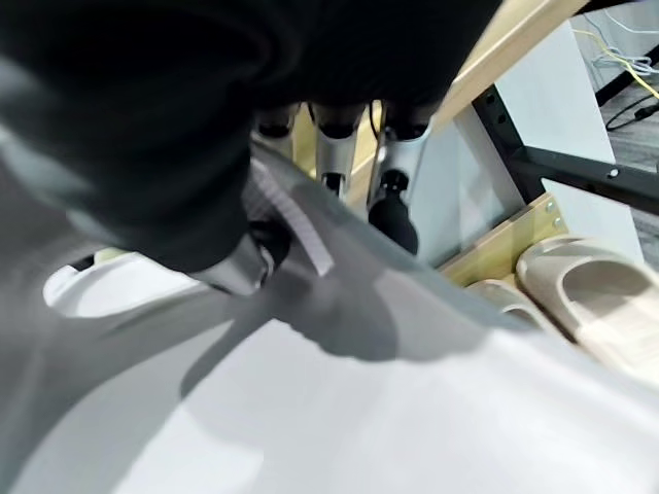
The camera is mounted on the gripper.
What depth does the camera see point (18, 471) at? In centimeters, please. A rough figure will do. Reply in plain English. Point (18, 471) sits 10 cm from the camera.
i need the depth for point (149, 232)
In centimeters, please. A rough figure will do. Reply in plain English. Seen from the camera, point (149, 232) lies at a depth of 6 cm.
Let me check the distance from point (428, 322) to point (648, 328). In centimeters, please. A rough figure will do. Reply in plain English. Between point (428, 322) and point (648, 328), the distance is 42 cm.
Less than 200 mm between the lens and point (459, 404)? yes
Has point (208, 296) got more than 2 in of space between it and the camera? yes
